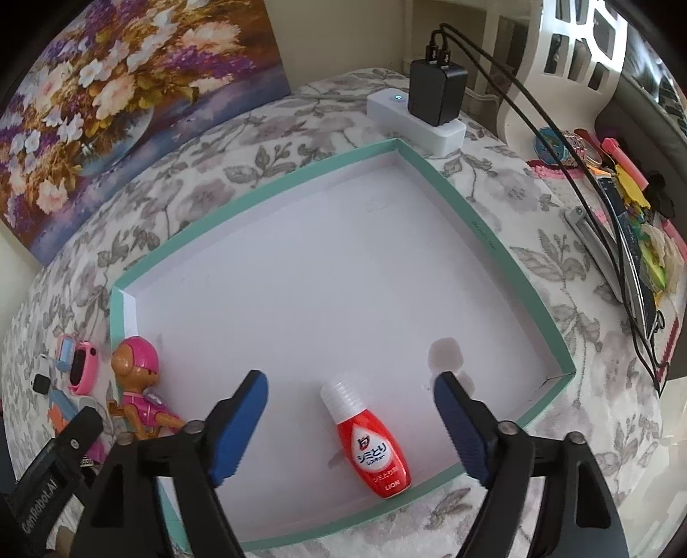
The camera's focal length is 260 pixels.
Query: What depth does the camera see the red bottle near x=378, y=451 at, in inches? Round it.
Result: 5
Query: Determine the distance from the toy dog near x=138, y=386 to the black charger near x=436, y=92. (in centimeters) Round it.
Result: 34
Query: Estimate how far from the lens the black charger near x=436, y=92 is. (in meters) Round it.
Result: 0.17
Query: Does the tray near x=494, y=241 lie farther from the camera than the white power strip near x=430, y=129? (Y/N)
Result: N
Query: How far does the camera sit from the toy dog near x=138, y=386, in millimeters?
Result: 134
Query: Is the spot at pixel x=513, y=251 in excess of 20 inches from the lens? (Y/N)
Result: N
